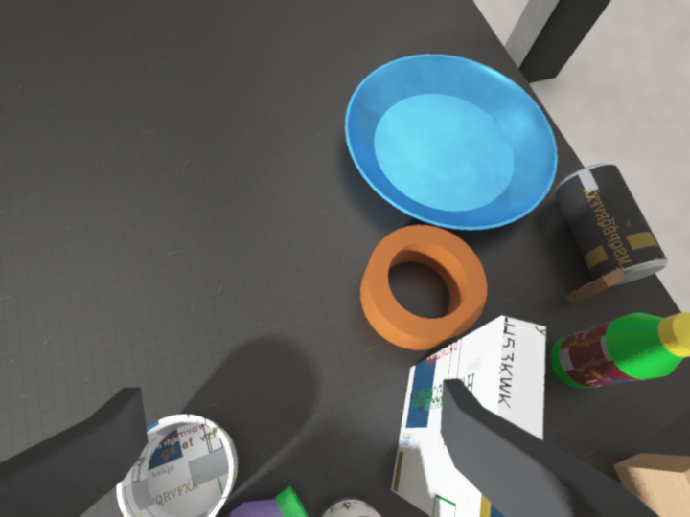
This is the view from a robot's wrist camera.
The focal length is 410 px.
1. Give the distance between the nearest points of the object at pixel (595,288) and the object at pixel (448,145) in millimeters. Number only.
94
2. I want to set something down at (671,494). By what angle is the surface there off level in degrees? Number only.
90
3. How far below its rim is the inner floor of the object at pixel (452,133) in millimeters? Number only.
28
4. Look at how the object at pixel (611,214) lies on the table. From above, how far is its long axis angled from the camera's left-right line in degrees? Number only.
78
